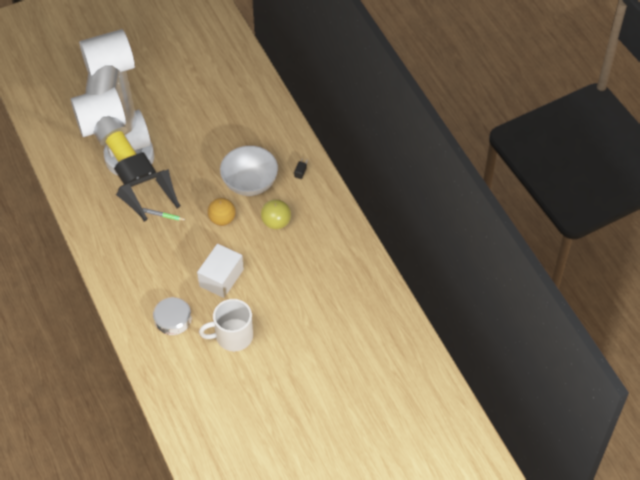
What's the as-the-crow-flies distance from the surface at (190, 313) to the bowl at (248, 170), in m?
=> 0.44 m
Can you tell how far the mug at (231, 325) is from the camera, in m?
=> 3.04 m
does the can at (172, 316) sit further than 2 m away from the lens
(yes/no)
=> yes
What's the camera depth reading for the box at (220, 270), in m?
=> 3.06 m
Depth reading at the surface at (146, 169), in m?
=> 2.98 m
